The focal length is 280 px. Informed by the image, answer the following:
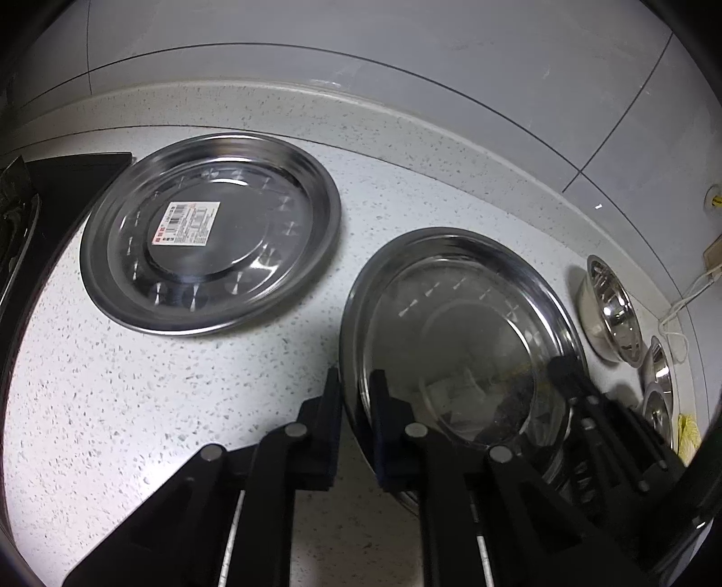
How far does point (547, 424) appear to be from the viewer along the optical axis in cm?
13.6

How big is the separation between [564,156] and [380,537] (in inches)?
13.48

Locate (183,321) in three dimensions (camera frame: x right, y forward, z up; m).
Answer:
(-0.082, 0.112, -0.008)

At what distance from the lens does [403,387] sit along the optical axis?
133 millimetres

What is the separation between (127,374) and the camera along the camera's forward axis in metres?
0.100

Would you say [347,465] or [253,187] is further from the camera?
[253,187]

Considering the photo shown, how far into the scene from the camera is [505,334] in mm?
168

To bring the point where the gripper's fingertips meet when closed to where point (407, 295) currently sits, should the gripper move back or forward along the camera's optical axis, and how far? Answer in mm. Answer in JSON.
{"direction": "forward", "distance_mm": 26}

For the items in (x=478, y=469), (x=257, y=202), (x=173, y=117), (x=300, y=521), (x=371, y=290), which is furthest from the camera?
(x=173, y=117)

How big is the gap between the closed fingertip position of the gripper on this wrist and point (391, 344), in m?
0.025

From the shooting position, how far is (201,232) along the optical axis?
0.150 m

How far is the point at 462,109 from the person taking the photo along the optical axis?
187mm

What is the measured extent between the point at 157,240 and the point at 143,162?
0.253ft

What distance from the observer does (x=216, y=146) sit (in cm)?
17.0

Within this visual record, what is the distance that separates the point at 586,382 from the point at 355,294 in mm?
148

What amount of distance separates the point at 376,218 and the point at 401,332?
0.089 metres

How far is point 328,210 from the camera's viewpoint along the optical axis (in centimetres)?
15.9

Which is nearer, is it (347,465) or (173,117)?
(347,465)

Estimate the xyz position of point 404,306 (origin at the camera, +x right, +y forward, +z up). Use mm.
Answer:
(26, 153, -2)

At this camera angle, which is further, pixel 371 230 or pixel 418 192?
pixel 418 192

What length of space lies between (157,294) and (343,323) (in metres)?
0.104

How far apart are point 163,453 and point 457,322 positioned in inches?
6.89

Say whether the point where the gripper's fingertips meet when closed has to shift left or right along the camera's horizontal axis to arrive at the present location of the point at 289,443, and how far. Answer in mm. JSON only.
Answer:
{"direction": "left", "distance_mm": 19}

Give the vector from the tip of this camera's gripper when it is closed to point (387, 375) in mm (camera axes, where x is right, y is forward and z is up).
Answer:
(15, 2, 0)

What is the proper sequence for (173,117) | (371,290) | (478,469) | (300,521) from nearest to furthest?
(478,469)
(300,521)
(371,290)
(173,117)

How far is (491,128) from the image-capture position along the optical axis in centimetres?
19.5

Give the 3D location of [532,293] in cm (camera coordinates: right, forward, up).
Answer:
(13.1, 17.8, 0.8)
